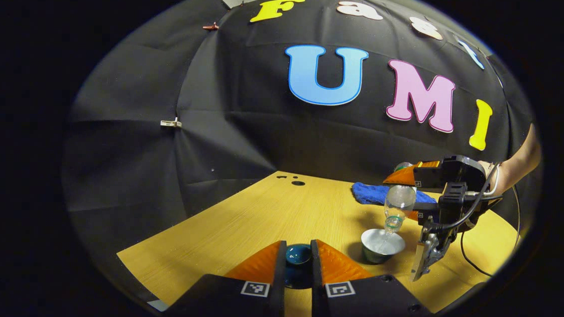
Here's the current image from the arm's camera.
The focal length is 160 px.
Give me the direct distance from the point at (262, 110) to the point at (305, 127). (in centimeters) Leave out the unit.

20.3

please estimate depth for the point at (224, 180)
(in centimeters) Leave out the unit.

75.3

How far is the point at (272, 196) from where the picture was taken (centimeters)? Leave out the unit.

47.8

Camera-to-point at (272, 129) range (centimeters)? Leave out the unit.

68.8

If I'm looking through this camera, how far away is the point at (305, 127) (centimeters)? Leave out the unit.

63.8

